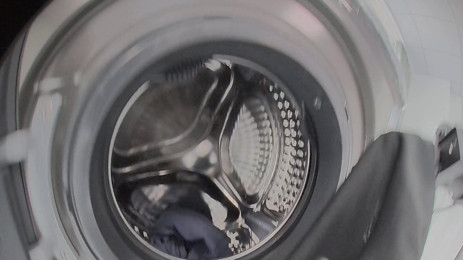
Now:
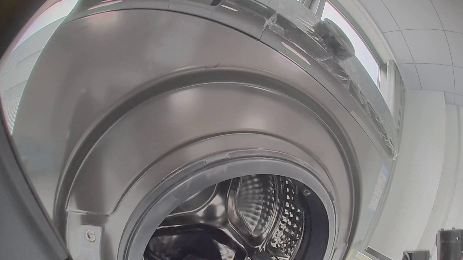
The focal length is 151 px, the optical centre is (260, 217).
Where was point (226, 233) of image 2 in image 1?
[217, 186]
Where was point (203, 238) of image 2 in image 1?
[191, 190]
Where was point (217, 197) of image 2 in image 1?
[209, 141]
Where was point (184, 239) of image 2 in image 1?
[171, 192]
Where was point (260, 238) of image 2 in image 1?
[256, 196]
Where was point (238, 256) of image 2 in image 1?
[231, 216]
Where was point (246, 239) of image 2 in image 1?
[240, 196]
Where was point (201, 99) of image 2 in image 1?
out of view
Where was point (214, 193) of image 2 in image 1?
[205, 135]
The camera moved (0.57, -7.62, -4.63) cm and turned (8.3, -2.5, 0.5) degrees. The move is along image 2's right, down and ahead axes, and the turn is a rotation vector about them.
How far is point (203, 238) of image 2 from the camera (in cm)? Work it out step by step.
In image 1: (191, 190)
Lens distortion: too large to triangulate
Depth ≈ 44.8 cm
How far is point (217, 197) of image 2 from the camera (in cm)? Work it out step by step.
In image 1: (209, 141)
Lens distortion: too large to triangulate
Depth ≈ 42.0 cm
